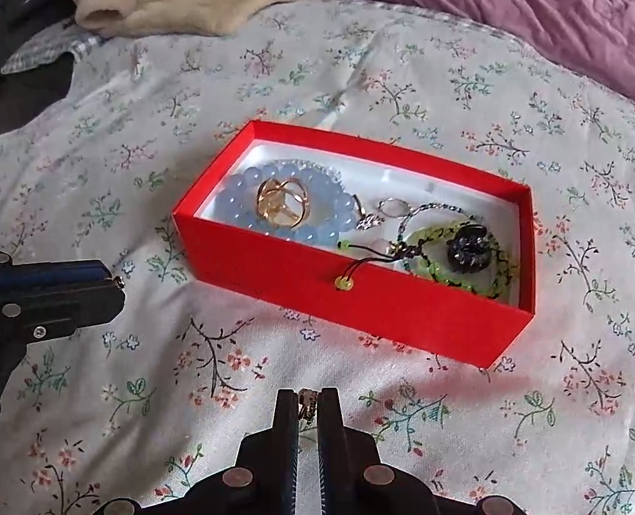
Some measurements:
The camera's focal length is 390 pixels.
- the red open box @ x=370, y=299 to point x=504, y=452 dist (centimetres): 10.1
- point x=513, y=211 → point x=192, y=502 length (centimetres): 21.6
- point x=192, y=502-the red open box @ x=370, y=299 closer to camera: point x=192, y=502
